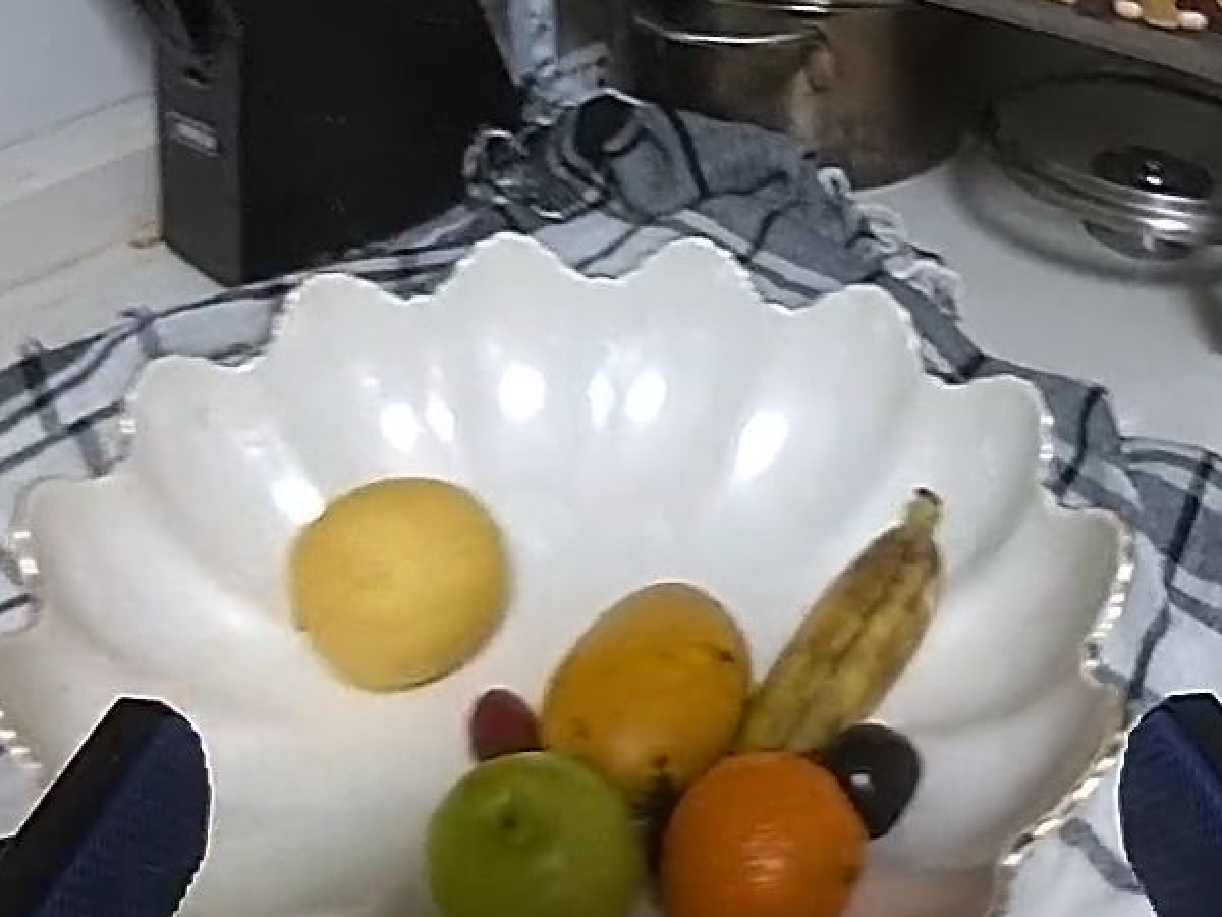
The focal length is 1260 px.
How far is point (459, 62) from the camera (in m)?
0.552
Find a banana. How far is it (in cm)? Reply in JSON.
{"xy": [858, 624], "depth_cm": 31.6}
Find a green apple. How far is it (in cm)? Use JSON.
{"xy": [538, 860], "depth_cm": 24.8}
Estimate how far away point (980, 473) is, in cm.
35.2
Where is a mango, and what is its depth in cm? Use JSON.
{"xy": [648, 685], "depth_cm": 29.4}
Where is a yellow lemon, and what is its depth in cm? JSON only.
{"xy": [400, 579], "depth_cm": 31.5}
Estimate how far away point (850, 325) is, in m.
0.392
